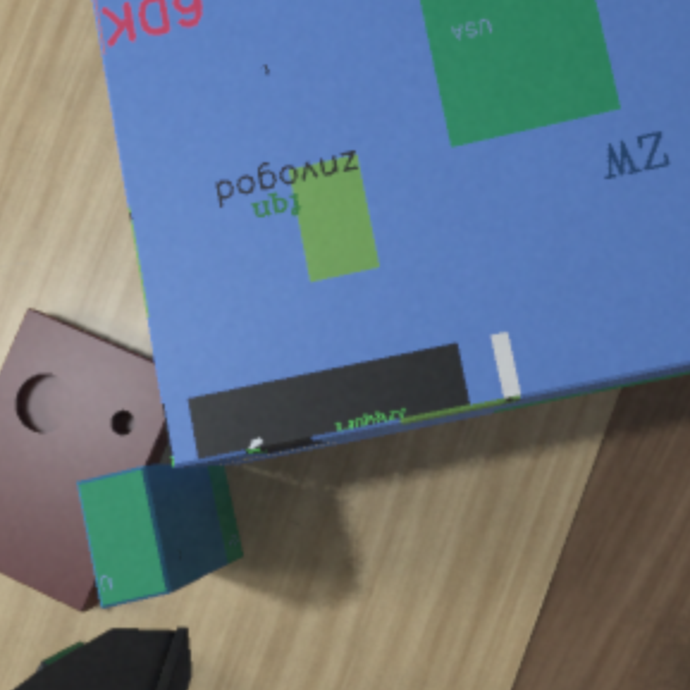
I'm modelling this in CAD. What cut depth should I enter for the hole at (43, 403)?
4mm.

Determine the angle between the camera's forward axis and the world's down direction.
11°.

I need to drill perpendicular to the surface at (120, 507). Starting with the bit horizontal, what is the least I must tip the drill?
90°.

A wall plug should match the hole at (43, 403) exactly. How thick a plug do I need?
17mm.

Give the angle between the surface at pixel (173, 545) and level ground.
89°.

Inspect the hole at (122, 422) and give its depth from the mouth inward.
6mm.

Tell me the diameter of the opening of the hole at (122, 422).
7mm.

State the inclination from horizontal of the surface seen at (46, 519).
0°.

